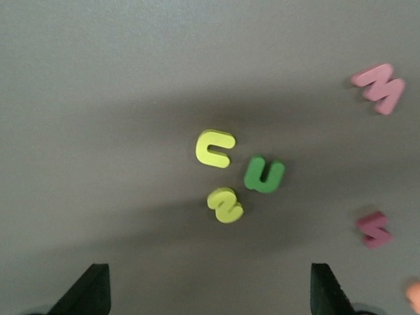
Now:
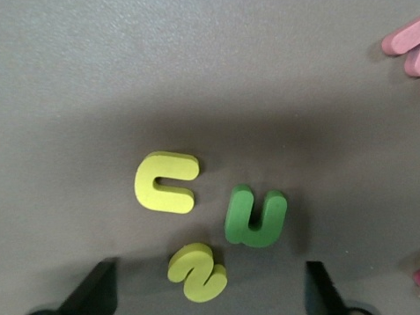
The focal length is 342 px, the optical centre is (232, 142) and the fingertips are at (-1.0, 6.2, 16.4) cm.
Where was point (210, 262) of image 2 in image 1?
[234, 199]
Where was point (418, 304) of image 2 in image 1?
[356, 240]
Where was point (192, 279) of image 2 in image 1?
[222, 208]
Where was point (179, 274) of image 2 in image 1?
[214, 204]
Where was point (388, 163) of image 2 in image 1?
[348, 149]
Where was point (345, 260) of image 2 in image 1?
[314, 208]
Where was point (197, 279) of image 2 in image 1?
[225, 208]
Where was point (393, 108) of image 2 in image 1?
[354, 117]
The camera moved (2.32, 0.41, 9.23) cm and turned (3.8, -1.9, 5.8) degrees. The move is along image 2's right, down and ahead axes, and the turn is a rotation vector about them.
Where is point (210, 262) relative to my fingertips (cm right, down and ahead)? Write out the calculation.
Match in image 1: (234, 199)
Lens distortion: small
Corrected for the turn = (234, 199) rotated by (-3.8, 1.9, -5.8) degrees = (252, 222)
Disparity in x = 252 − 210 = 42 px
Pixels from centre = 252 − 232 = 20 px
Depth = (focal length × move right − pixels from centre × move ahead) ÷ disparity = (342 × 2.32 − 20 × 9.23) ÷ 42 = (793.44 − 184.6) ÷ 42 = 608.84 ÷ 42 = 14.5 cm
Right of the camera = (x − centre x) × depth ÷ focal length = (210 − 232) × 14.5 ÷ 342 = -0.9 cm
Down from the camera = (y − centre y) × depth ÷ focal length = (262 − 142) × 14.5 ÷ 342 = 5.1 cm
From the fingertips = (right, down, depth) − fingertips = (-0.9, 5.1, 14.5) − (-1.0, 6.2, 16.4) = (0.1, -1.1, -1.9) cm
Would the fingertips close on that exact spot? maybe
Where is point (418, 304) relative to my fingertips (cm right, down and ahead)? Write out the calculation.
Match in image 1: (356, 240)
Lens distortion: small
Corrected for the turn = (356, 240) rotated by (-3.8, 1.9, -5.8) degrees = (383, 252)
Disparity in y = 252 − 304 = -52 px
Pixels from centre = 252 − 142 = 110 px
Depth = (focal length × move down − pixels from centre × move ahead) ÷ disparity = (342 × 0.41 − 110 × 9.23) ÷ (-52) = (140.22 − 1015.3) ÷ (-52) = -875.08 ÷ (-52) = 16.8 cm
Right of the camera = (x − centre x) × depth ÷ focal length = (418 − 232) × 16.8 ÷ 342 = 9.1 cm
Down from the camera = (y − centre y) × depth ÷ focal length = (304 − 142) × 16.8 ÷ 342 = 8.0 cm
From the fingertips = (right, down, depth) − fingertips = (9.1, 8.0, 16.8) − (-1.0, 6.2, 16.4) = (10.1, 1.8, 0.4) cm
Would the fingertips close on that exact spot? no
